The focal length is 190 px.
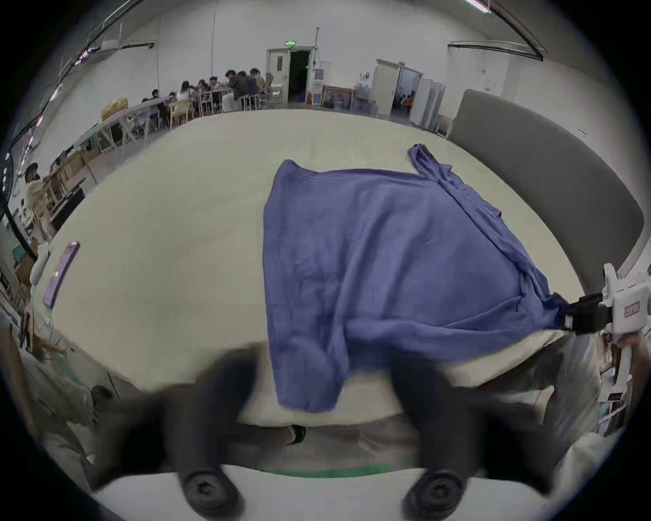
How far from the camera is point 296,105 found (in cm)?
483.7

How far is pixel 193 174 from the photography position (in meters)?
0.34

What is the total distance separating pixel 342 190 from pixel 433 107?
283.84 inches

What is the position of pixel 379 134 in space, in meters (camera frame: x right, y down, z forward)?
(0.233, -0.543, 0.691)

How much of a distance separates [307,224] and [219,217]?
13.0cm

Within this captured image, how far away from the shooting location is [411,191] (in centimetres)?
35.5

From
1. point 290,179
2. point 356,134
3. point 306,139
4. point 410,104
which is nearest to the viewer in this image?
point 290,179

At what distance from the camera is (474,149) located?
3.023 feet

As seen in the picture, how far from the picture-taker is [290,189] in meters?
0.31

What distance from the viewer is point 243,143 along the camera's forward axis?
1.552 feet

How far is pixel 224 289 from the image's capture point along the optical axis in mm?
182

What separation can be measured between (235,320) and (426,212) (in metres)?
0.34

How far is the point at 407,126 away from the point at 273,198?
4.405ft

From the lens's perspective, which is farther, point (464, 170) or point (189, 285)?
point (464, 170)

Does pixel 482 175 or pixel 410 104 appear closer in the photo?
pixel 482 175

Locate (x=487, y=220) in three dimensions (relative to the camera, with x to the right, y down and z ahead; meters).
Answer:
(0.385, -0.098, 0.346)

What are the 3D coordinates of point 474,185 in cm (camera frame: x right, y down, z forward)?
(51.4, -26.3, 50.1)

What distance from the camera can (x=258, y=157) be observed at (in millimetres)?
399

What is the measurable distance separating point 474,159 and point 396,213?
116.7 centimetres

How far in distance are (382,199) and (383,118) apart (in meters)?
6.78

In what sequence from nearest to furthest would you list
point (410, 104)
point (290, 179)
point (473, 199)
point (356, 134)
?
point (290, 179), point (473, 199), point (356, 134), point (410, 104)

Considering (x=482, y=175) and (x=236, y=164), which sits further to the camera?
(x=482, y=175)

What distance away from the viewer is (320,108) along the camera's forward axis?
4.74 metres
